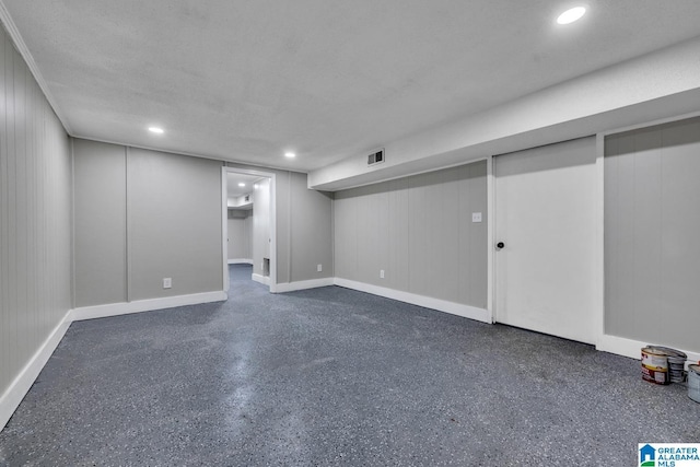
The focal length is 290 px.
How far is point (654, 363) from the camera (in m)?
2.09
